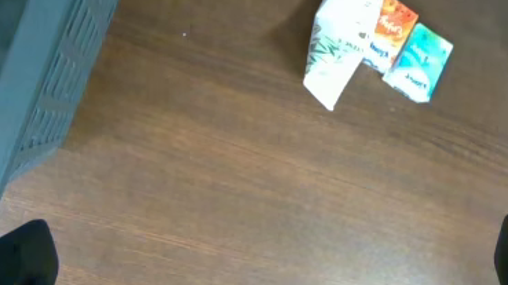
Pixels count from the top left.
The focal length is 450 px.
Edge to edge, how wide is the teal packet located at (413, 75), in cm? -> 5.2 centimetres wide.
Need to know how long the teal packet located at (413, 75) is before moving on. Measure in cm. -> My estimate is 7.7 centimetres.
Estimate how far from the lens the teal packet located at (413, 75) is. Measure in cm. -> Depth: 48.8 centimetres.
